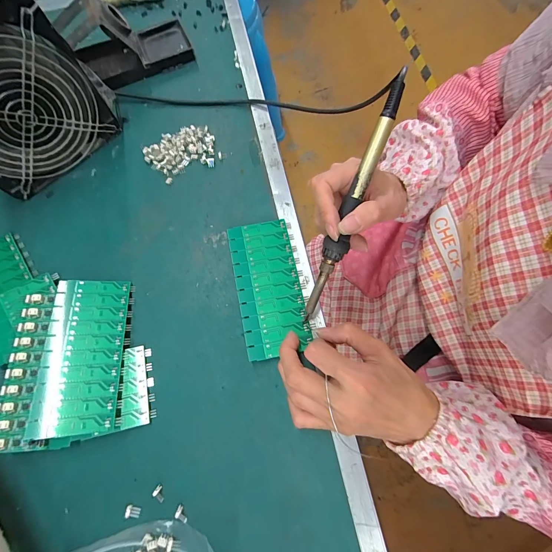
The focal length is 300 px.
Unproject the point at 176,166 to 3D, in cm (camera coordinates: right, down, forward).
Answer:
(-12.0, -13.2, 35.7)

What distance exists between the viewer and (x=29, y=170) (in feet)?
1.088

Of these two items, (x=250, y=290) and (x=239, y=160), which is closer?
(x=250, y=290)

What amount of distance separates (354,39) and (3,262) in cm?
181.8

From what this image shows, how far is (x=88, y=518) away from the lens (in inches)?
9.94

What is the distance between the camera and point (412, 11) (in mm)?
1593

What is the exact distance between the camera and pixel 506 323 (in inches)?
8.83

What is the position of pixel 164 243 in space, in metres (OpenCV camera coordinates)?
(-0.123, -0.036, 0.328)

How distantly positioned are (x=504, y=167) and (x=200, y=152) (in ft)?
1.014

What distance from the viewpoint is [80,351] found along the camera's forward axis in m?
0.271

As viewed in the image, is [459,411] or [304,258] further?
[304,258]

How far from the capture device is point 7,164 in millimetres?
314

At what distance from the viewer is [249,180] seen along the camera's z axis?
0.352 m

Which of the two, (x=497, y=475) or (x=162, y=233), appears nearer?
(x=497, y=475)

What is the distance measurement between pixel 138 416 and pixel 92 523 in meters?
0.090

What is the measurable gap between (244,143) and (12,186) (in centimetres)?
26.8

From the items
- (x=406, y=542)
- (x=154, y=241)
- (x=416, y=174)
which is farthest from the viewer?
(x=406, y=542)

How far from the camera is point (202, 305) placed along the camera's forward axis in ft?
1.001

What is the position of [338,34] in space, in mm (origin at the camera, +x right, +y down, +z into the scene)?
(321, -1233, 1516)

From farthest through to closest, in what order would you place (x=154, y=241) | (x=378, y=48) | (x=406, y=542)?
1. (x=378, y=48)
2. (x=406, y=542)
3. (x=154, y=241)

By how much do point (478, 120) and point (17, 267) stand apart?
528 mm

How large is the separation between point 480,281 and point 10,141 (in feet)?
1.534

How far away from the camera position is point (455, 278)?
0.312 meters
